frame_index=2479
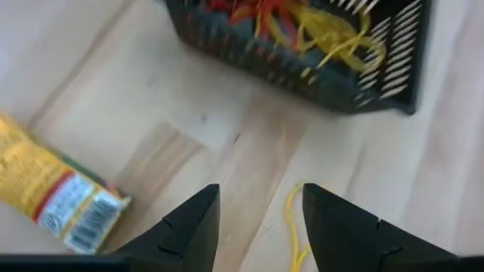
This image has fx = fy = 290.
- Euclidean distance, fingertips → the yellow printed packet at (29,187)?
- About 4 inches.
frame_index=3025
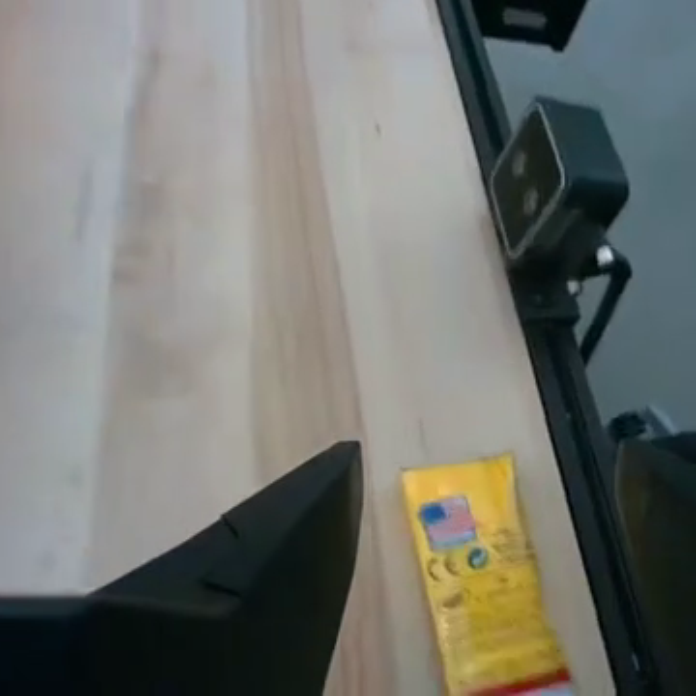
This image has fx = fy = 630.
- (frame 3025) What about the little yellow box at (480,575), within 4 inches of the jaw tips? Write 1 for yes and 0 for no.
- 1
